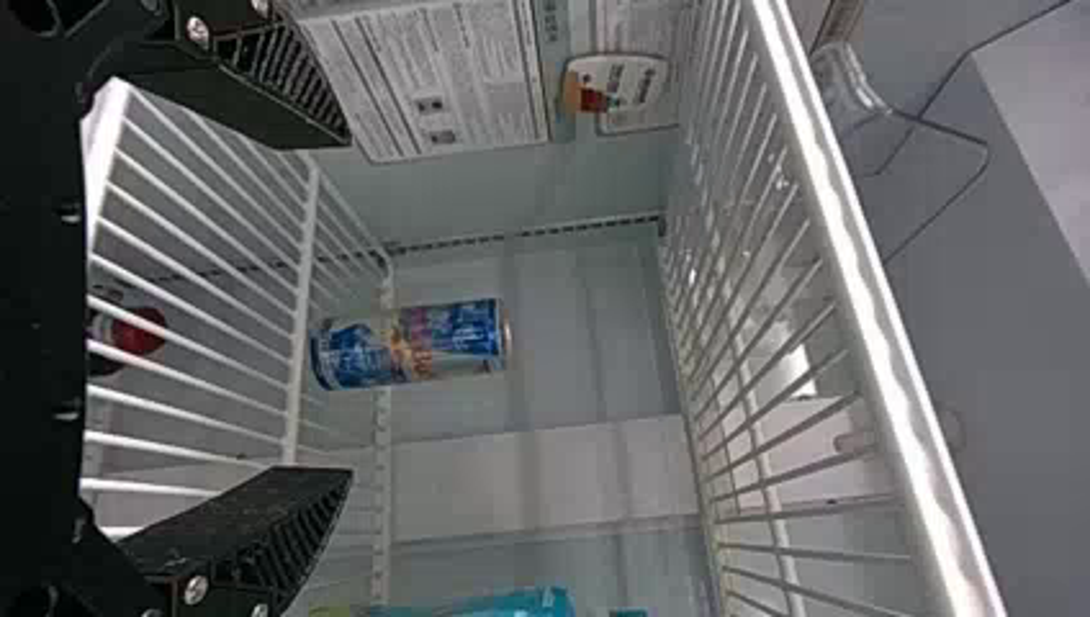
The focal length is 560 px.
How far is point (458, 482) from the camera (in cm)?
49.0
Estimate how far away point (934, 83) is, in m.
0.410
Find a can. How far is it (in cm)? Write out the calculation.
Location: (438, 340)
Endpoints: (313, 355), (507, 334)
Size in the image = √((507 − 313)² + (355 − 334)²) = 195 px
Actual size ≈ 13.2 cm
Depth = focal length × actual size ÷ size in the image = 560 × 13.2 ÷ 195 = 37.9 cm
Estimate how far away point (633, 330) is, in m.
0.549
